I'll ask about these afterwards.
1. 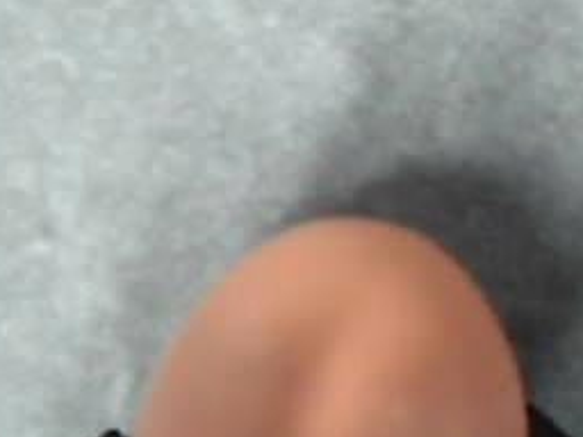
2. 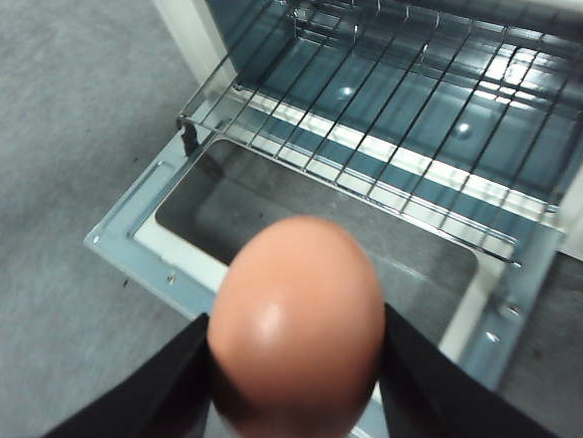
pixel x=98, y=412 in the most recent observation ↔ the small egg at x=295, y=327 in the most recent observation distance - 3.7 centimetres
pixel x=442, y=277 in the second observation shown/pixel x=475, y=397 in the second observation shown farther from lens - Pixel x=442, y=277 in the second observation shown
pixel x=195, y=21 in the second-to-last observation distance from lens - 13.4 centimetres
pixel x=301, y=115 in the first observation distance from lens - 13.2 centimetres
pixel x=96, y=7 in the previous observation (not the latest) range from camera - 13.7 centimetres
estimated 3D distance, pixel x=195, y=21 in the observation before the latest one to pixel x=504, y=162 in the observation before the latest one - 4.4 centimetres
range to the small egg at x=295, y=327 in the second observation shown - 9.1 centimetres
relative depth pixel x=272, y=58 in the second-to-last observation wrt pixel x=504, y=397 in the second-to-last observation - 3.4 centimetres
